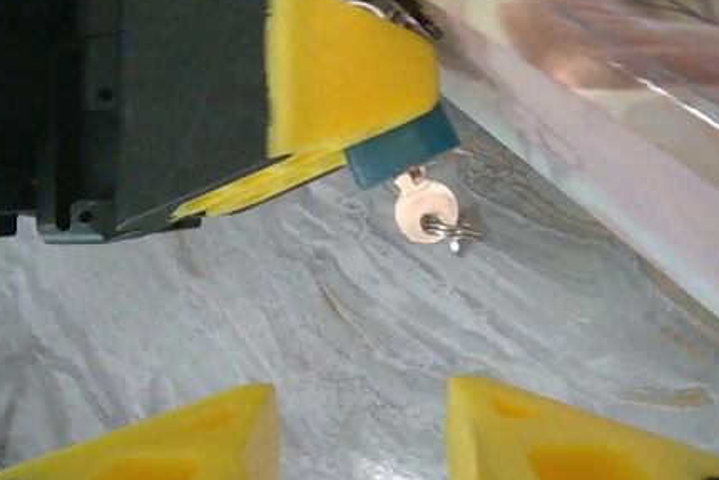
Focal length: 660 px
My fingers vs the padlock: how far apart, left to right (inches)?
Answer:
0.3 inches right
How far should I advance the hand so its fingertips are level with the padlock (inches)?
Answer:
about 2.3 inches
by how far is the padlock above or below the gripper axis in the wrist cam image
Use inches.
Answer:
0.6 inches up
